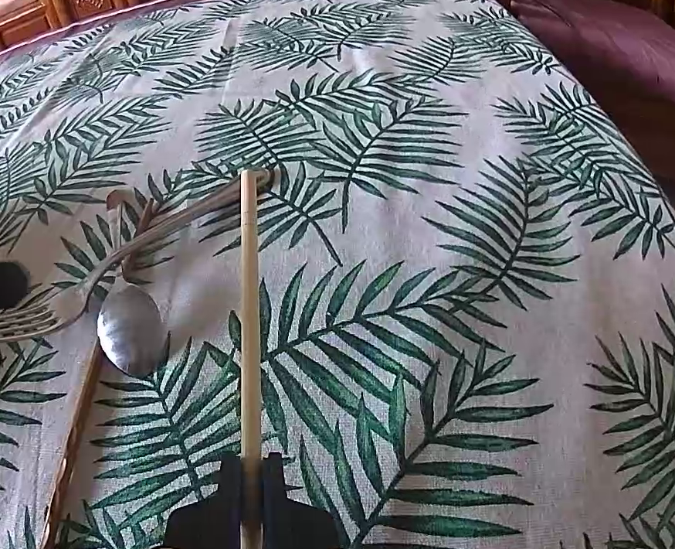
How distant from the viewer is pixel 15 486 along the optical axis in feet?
0.490

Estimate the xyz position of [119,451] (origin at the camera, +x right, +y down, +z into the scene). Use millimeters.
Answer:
(-84, 68, 162)

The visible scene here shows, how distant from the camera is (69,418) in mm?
171

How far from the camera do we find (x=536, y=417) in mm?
167

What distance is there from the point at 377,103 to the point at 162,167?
15.2 cm

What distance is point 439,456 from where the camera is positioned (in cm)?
15.9

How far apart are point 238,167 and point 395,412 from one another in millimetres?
177

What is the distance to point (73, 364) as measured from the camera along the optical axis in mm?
190

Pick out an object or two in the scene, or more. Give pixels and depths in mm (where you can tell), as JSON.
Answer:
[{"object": "darker chopstick", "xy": [66, 455], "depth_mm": 158}, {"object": "pale chopstick", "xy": [248, 371]}]

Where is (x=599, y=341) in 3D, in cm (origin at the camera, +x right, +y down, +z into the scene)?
(11.8, 2.4, 18.8)

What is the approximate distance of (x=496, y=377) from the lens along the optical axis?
179 mm

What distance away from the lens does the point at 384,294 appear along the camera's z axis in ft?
0.686

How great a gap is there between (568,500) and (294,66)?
359 mm

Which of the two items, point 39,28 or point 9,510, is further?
point 39,28

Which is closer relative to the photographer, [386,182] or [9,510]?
[9,510]

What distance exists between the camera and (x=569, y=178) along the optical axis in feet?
0.867

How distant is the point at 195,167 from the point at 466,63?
247 millimetres

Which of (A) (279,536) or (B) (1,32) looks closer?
(A) (279,536)
